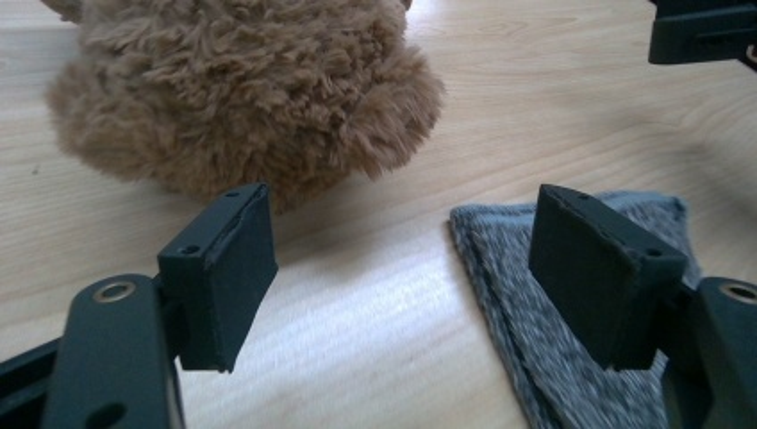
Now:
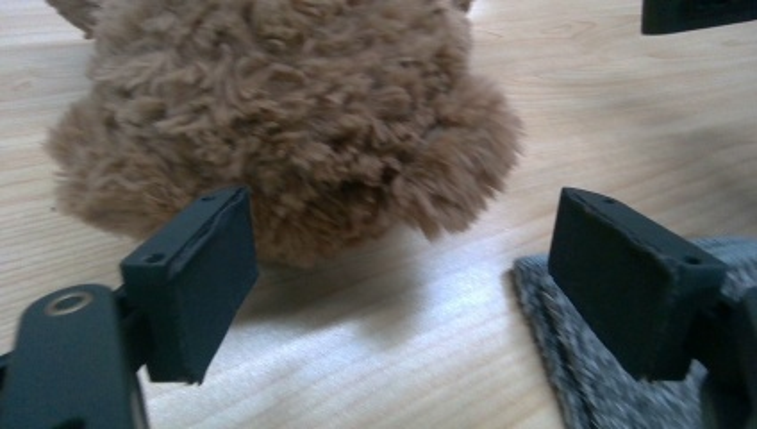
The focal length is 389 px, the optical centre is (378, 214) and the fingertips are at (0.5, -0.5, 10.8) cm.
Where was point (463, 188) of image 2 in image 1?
[394, 130]
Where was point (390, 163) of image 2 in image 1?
[336, 112]
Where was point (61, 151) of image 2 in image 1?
[58, 100]
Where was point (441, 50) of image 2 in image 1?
[375, 23]
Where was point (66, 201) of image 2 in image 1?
[66, 138]
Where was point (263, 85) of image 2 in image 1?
[232, 43]
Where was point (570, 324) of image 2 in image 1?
[492, 253]
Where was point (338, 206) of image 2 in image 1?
[295, 148]
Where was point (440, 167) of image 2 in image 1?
[375, 113]
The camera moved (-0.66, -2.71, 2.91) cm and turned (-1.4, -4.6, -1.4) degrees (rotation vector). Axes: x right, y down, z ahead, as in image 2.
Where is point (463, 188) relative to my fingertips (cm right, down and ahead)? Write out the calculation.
Same point in image 1: (394, 130)
Lens distortion: small
With the camera's turn undone = (394, 130) rotated by (1.4, 4.6, 1.4) degrees = (428, 120)
Parallax in y = 120 - 188 = -68 px
Pixels from centre = 120 - 214 = -94 px
Depth = (focal length × move down - pixels from centre × move ahead) / parallax = (389 × (-2.71) - (-94) × 2.91) / (-68) = (-1054.19 - (-273.54)) / (-68) = -780.65 / (-68) = 11.5 cm
Right of the camera = (x - centre x) × depth / focal length = (463 - 378) × 11.5 / 389 = 2.5 cm
Down from the camera = (y - centre y) × depth / focal length = (188 - 214) × 11.5 / 389 = -0.8 cm
Offset = (right, down, depth) - fingertips = (2.5, -0.8, 11.5) - (0.5, -0.5, 10.8) = (2.0, -0.3, 0.7) cm
Would closing now pinch that exact spot? maybe
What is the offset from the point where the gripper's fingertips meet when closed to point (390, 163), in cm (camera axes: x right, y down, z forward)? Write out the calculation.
Same point in image 1: (336, 112)
Lens distortion: small
With the camera's turn undone = (336, 112) rotated by (1.4, 4.6, 1.4) degrees = (370, 102)
Parallax in y = 102 - 163 = -61 px
Pixels from centre = 102 - 214 = -112 px
Depth = (focal length × move down - pixels from centre × move ahead) / parallax = (389 × (-2.71) - (-112) × 2.91) / (-61) = (-1054.19 - (-325.92)) / (-61) = -728.27 / (-61) = 11.9 cm
Right of the camera = (x - centre x) × depth / focal length = (390 - 378) × 11.9 / 389 = 0.4 cm
Down from the camera = (y - centre y) × depth / focal length = (163 - 214) × 11.9 / 389 = -1.6 cm
Offset = (right, down, depth) - fingertips = (0.4, -1.6, 11.9) - (0.5, -0.5, 10.8) = (-0.1, -1.1, 1.1) cm
Would closing now pinch that exact spot? maybe
